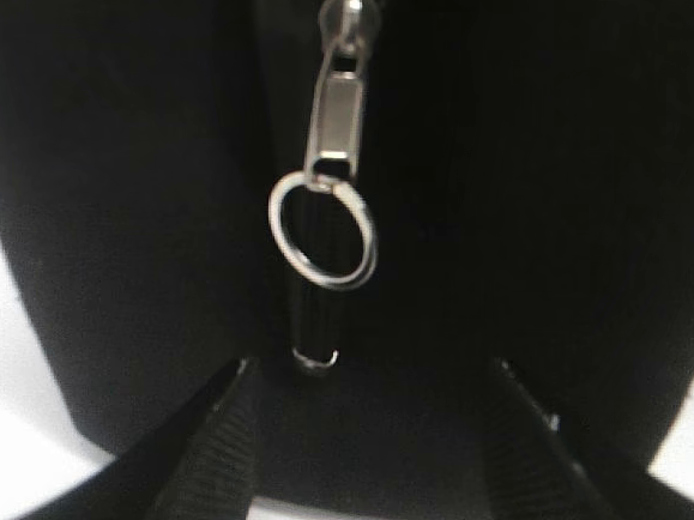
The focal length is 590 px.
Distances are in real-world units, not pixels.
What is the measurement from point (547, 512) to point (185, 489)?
0.162 feet

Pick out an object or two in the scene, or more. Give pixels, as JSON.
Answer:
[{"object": "metal ring", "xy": [321, 230]}]

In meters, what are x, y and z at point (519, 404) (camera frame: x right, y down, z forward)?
(0.028, 0.024, 0.096)

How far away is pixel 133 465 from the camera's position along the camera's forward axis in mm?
80

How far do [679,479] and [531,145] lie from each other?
10.5 centimetres

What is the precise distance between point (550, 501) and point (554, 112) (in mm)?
84

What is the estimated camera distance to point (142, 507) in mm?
70

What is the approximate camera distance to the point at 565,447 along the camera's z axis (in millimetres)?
84

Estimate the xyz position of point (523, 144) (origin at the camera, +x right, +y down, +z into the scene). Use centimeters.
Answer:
(4.0, -2.7, 13.4)

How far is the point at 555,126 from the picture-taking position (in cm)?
13.1

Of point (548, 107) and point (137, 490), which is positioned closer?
point (137, 490)

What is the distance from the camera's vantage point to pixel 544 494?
0.276 feet

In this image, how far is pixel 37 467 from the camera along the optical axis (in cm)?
17.3

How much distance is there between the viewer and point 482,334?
0.502ft

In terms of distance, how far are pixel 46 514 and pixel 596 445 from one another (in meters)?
0.072

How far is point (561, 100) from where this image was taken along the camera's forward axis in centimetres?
12.9

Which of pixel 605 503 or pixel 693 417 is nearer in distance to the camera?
pixel 605 503
